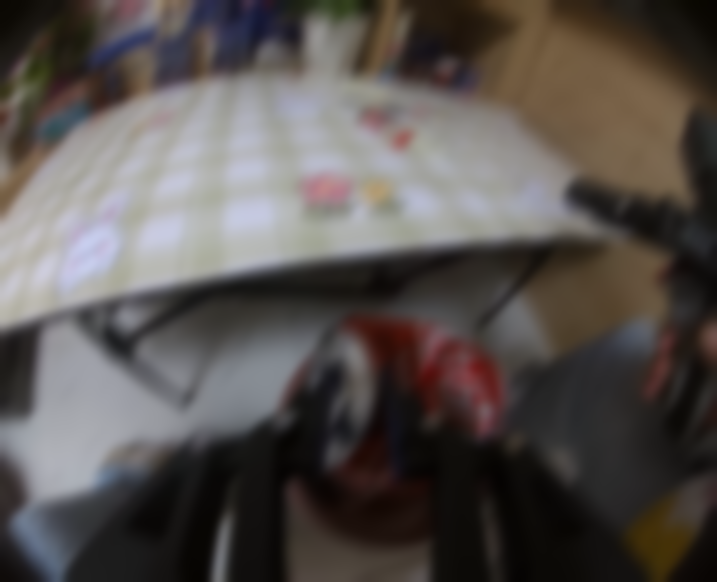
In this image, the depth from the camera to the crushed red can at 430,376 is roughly 4.9 inches.
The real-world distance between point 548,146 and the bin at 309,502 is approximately 36.5 inches.
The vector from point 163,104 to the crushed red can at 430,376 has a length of 22.0 inches.
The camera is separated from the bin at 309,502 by 7.9 inches.
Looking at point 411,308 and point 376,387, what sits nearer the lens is point 376,387.
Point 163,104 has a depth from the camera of 11.9 inches.
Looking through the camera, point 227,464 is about 2.4 inches away.
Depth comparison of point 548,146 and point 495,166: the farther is point 548,146.
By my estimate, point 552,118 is 22.0 inches from the camera.
